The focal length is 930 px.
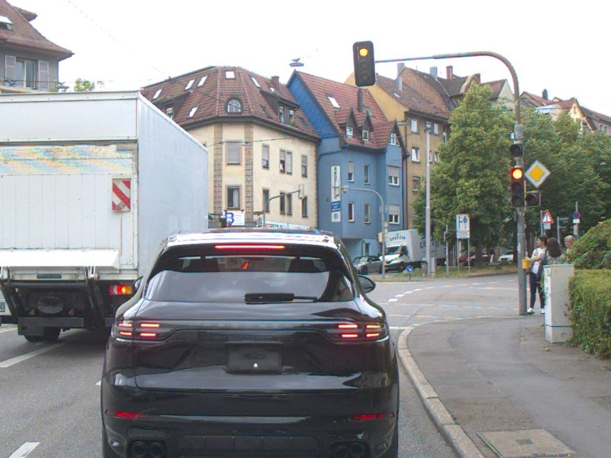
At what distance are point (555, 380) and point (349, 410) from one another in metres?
4.87

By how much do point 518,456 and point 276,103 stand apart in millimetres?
68100

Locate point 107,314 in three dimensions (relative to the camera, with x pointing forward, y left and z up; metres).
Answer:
(12.88, 2.79, -1.15)

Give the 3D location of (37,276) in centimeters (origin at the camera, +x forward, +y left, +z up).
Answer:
(1259, 371, -61)

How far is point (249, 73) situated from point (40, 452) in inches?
2750

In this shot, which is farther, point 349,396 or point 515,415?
point 515,415

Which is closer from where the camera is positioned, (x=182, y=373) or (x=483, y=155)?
(x=182, y=373)

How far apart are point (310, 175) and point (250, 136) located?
10.4m

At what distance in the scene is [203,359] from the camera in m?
5.54

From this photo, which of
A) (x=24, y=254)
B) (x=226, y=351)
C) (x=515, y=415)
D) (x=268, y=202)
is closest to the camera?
(x=226, y=351)

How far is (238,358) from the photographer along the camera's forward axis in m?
5.50

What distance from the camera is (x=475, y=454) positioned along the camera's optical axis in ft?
22.6

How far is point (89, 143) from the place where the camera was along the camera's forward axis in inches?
497

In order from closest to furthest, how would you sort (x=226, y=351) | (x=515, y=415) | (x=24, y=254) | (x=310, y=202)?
(x=226, y=351)
(x=515, y=415)
(x=24, y=254)
(x=310, y=202)

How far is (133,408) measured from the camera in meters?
5.61

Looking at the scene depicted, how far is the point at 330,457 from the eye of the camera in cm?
557

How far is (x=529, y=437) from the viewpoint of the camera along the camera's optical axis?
23.7 ft

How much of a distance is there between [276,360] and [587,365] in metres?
6.15

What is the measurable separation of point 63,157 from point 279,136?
61.1m

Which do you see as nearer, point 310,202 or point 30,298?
point 30,298

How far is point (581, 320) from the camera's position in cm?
1262

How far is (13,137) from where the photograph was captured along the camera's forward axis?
499 inches

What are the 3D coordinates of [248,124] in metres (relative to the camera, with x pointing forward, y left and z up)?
(69.39, 4.30, 7.49)
